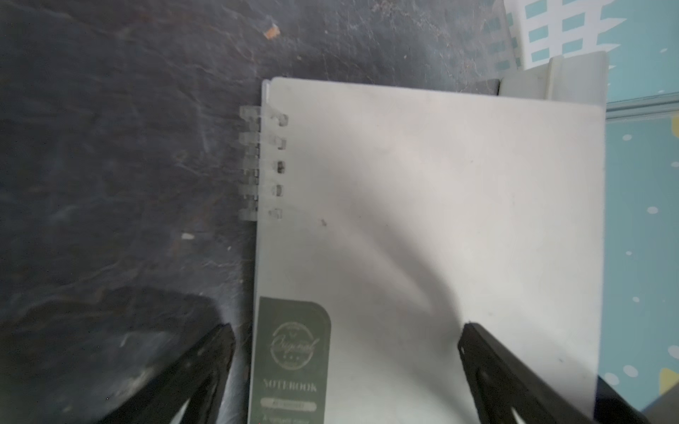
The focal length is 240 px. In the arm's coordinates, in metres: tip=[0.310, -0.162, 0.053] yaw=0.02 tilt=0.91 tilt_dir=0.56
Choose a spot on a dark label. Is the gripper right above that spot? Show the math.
Dark label: pixel (292, 352)
Spot straight below the gripper: (328, 331)
Error right in the picture ≈ -0.009 m
Error up in the picture ≈ -0.009 m
Picture right, in the arm's axes = (cos(yaw), sin(yaw)) = (cos(0.02), sin(0.02)) = (1.000, 0.020)
Picture up, in the arm's axes = (-sin(yaw), cos(yaw)) = (-0.020, 1.000)
Move = error right * picture right + error up * picture up = -0.009 * (1.000, 0.020) + (-0.009) * (-0.020, 1.000) = (-0.009, -0.009) m
Goal = tip + move = (0.310, -0.162) + (-0.009, -0.009) = (0.301, -0.171) m
Length of the move = sqrt((-0.009)^2 + (-0.009)^2) = 0.013 m
Lined up (within 0.02 m)? 0.013 < 0.02, so yes
